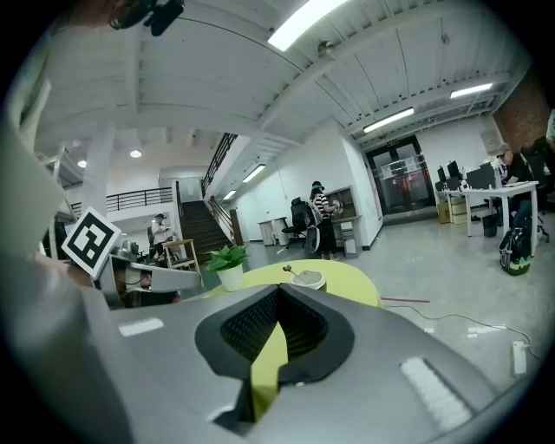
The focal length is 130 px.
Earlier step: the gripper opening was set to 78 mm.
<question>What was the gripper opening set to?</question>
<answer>The gripper opening was set to 78 mm.</answer>
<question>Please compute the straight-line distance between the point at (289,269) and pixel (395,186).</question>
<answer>4.53 metres.</answer>
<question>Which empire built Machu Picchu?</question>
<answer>The Inca Empire</answer>
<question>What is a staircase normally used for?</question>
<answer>It is used for walking between different floors of a building.</answer>
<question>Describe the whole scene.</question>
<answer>A gripper faces a round yellow-green table with a potted plant and a small white container on it. Behind it is a large, bright office with a staircase, desks, chairs and a few people. Long lights hang from a high white ceiling.</answer>
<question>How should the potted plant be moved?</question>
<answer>Hold the pot, keep it upright.</answer>
